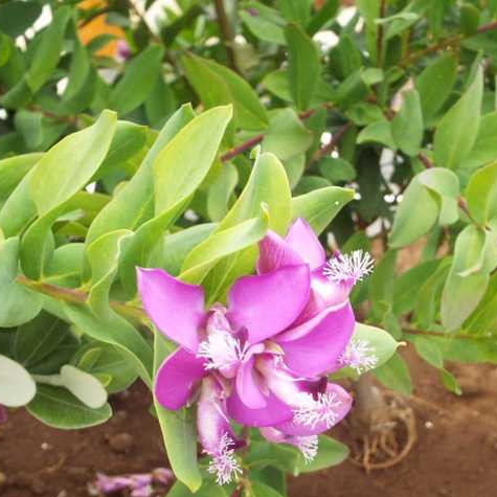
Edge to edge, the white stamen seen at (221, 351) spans 1.0 centimeters.
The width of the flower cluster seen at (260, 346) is 5.0 centimeters.
